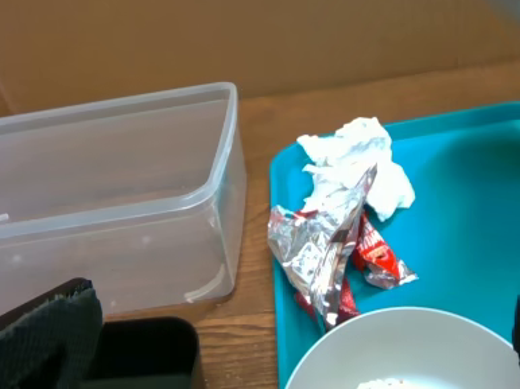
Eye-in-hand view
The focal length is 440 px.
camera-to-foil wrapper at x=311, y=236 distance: 28.8 centimetres
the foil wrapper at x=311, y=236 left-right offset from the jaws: right 0.3 centimetres
